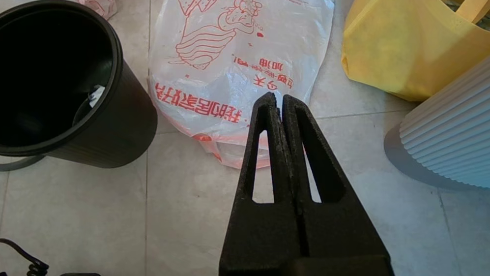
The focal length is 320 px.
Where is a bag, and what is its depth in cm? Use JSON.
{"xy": [240, 39], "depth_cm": 61.7}
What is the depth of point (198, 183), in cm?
63.7
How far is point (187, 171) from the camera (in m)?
0.645
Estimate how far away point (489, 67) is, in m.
0.355
